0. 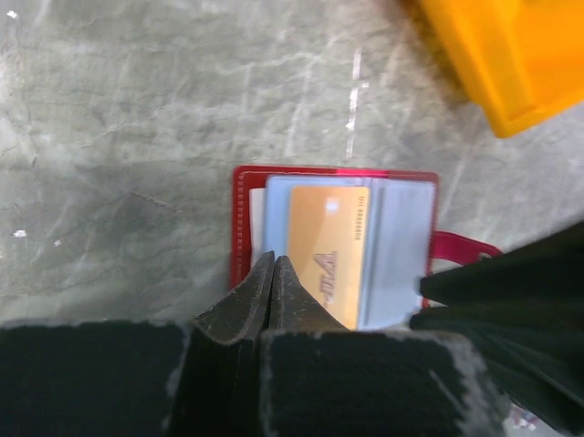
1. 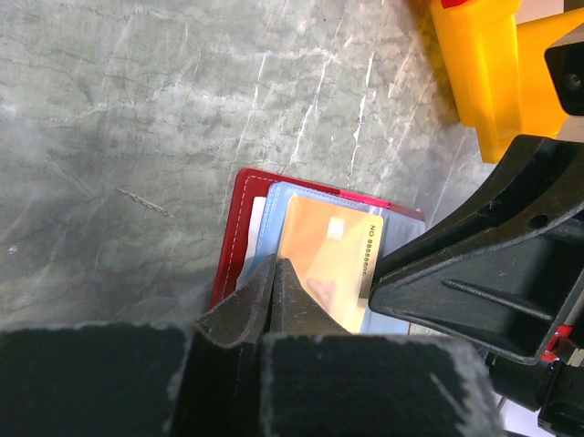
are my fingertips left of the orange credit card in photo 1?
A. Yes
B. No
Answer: A
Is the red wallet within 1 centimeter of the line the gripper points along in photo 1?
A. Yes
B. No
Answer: B
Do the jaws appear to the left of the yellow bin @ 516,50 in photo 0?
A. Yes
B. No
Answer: A
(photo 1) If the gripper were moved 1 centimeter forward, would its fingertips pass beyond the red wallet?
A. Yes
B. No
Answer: B
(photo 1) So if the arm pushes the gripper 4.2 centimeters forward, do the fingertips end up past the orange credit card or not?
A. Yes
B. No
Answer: A
